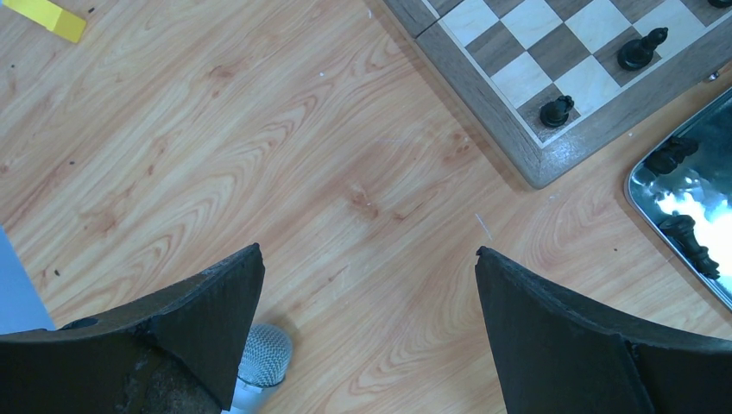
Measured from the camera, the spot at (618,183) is 11 inches away.
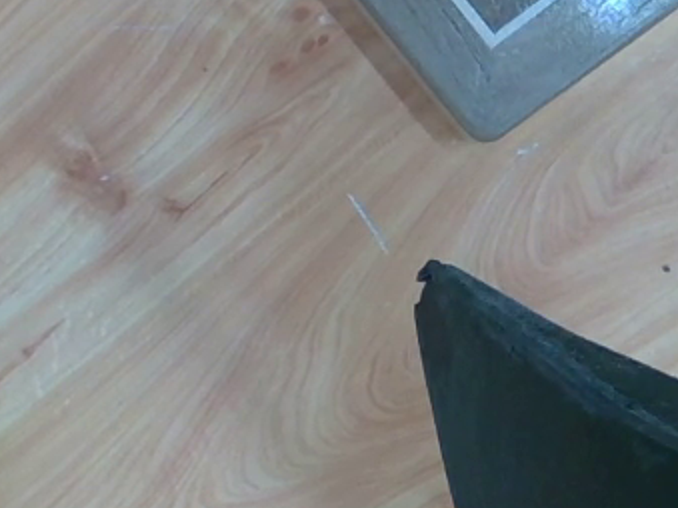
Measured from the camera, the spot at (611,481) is 4 inches away.
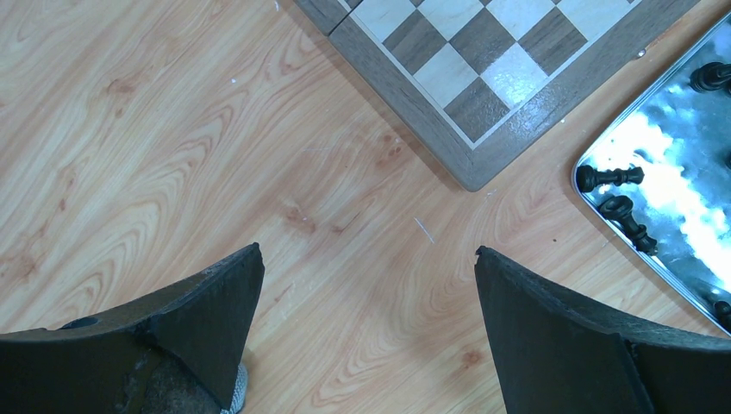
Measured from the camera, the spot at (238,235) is 12 inches away.
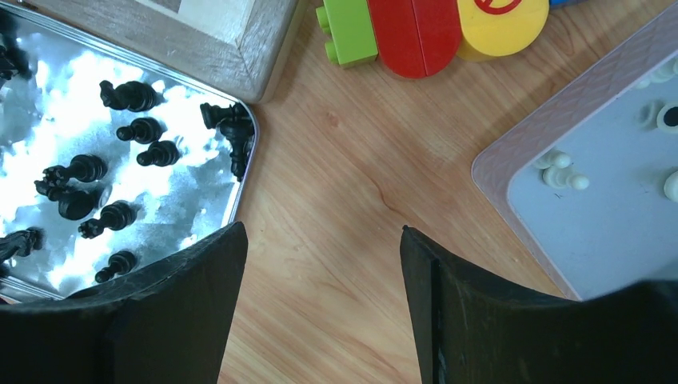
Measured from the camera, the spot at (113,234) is 9 inches away.
